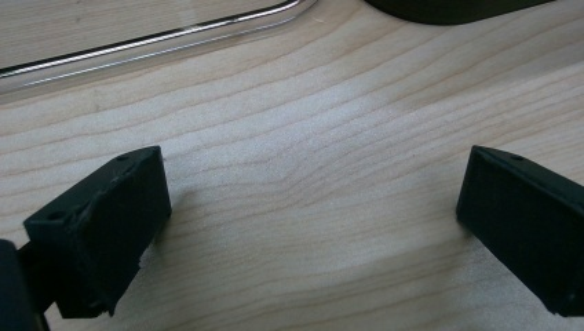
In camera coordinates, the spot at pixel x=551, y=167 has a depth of 4.2 inches.
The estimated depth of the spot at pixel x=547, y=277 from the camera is 2.4 inches.
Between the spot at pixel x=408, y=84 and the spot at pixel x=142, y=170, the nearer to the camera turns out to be the spot at pixel x=142, y=170.
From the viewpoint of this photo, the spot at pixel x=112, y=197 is 2.5 inches away.
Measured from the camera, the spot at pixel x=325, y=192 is 4.0 inches away.
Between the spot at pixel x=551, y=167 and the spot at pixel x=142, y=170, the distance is 5.3 inches.
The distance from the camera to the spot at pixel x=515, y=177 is 2.6 inches.
